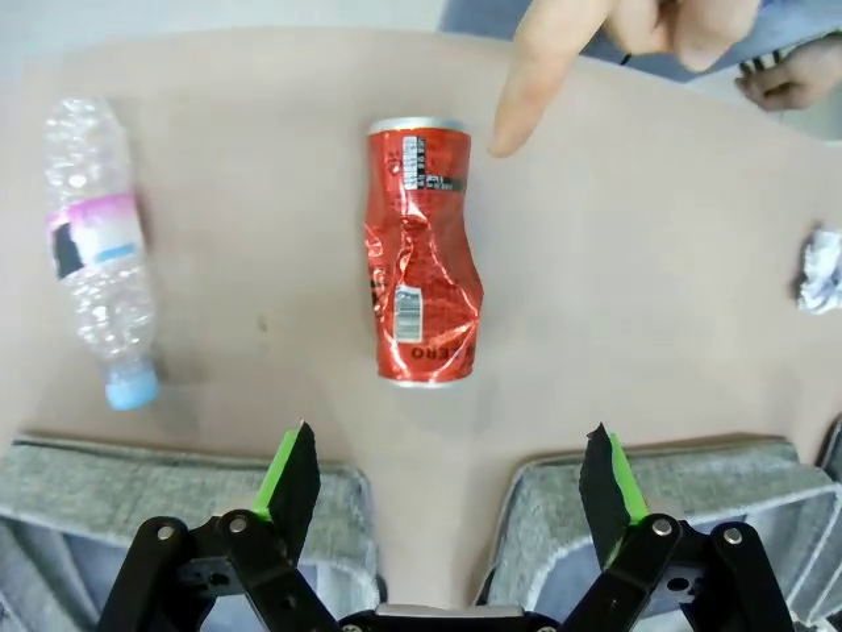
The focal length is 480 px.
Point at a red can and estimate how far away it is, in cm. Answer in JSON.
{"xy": [421, 252], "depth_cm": 21.6}
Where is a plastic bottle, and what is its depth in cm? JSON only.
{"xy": [99, 242], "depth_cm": 19.3}
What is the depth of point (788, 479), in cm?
26.6
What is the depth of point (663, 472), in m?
0.288
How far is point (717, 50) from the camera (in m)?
0.122
